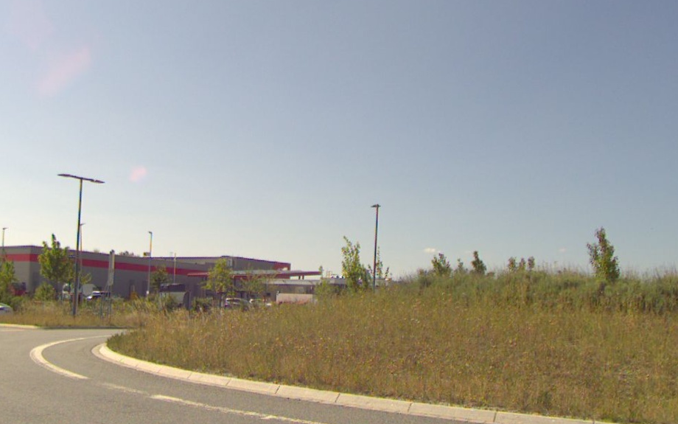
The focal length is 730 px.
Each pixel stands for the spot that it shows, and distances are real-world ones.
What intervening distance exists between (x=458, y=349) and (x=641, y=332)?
10.1ft

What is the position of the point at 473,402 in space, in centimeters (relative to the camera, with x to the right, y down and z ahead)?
(155, 215, 874)

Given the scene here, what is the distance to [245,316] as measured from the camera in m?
17.2

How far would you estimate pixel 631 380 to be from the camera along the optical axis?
406 inches

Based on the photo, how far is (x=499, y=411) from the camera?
8521 millimetres

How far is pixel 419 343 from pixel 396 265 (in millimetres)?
7099

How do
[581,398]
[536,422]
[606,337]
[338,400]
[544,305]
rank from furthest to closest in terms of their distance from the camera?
[544,305] > [606,337] > [581,398] > [338,400] > [536,422]

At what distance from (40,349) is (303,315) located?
19.2 ft

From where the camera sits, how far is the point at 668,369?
11.1 metres

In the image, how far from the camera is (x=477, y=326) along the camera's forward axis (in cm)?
1362

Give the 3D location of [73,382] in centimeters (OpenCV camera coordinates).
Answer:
(-375, 230, 970)

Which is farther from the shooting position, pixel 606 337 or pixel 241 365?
pixel 606 337

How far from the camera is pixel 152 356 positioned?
41.2 ft

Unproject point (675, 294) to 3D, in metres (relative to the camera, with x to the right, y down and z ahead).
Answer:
(6.40, 1.58, 15.29)

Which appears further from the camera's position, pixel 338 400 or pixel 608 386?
pixel 608 386

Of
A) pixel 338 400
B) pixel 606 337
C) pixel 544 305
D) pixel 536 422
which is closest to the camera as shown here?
pixel 536 422

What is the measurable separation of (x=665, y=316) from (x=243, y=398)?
820 cm

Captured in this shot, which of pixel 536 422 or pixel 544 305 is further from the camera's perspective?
pixel 544 305

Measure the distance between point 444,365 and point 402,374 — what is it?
127cm

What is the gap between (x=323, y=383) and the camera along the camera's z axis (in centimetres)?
981

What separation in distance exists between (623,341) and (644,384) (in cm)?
208

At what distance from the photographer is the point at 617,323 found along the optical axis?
12.9 m

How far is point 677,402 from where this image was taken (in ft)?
28.8
